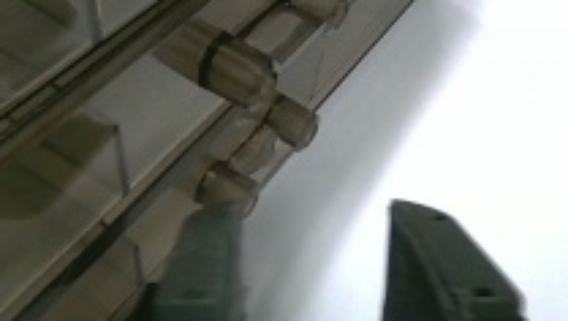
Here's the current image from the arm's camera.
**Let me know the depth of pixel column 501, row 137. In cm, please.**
The camera is 17.7 centimeters from pixel column 501, row 137.

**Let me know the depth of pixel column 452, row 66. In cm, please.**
The camera is 19.2 centimeters from pixel column 452, row 66.

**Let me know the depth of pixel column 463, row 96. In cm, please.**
The camera is 18.5 centimeters from pixel column 463, row 96.

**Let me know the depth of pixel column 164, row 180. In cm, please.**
The camera is 9.4 centimeters from pixel column 164, row 180.

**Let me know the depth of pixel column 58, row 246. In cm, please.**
The camera is 7.6 centimeters from pixel column 58, row 246.

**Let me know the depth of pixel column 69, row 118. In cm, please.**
The camera is 7.7 centimeters from pixel column 69, row 118.

